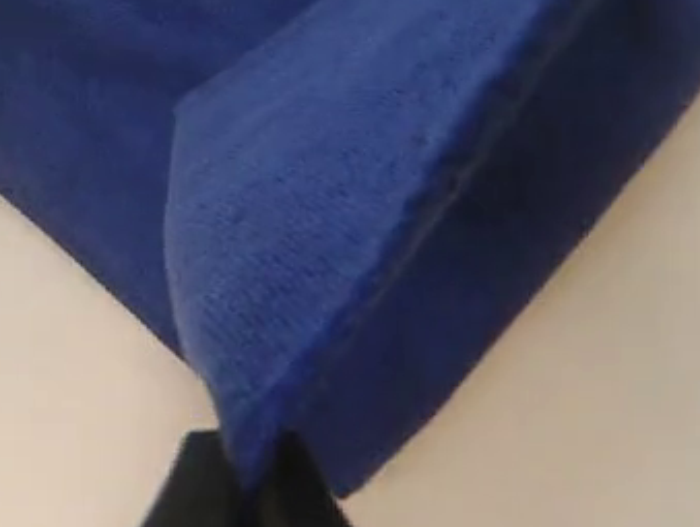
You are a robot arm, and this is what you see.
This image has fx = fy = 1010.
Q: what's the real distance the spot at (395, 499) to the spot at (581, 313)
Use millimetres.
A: 93 millimetres
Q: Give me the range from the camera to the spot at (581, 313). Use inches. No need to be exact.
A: 15 inches
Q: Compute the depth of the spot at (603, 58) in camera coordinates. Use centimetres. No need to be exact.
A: 37 centimetres
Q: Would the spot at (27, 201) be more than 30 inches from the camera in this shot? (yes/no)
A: No
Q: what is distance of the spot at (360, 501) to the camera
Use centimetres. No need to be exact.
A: 36 centimetres
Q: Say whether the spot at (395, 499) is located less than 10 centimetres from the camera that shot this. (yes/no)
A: No
